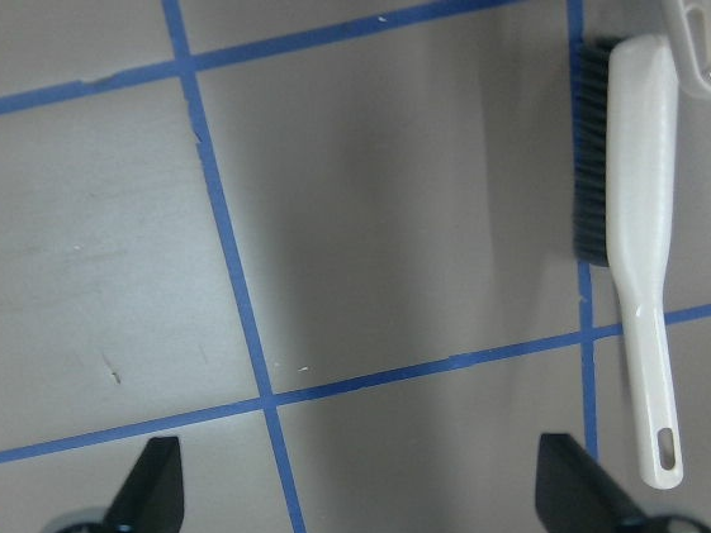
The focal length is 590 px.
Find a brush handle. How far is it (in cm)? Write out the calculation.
Position in the image: (643, 82)
Opposite edges: (640, 36), (646, 481)
Size in pixels = √((646 − 640)² + (481 − 36)²) = 445 px
Real size ≈ 27.2 cm
Depth = focal length × real size / size in pixels = 590 × 27.2 / 445 = 36.1 cm
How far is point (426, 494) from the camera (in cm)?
47.3
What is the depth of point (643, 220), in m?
0.35
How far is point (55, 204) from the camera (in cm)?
38.2
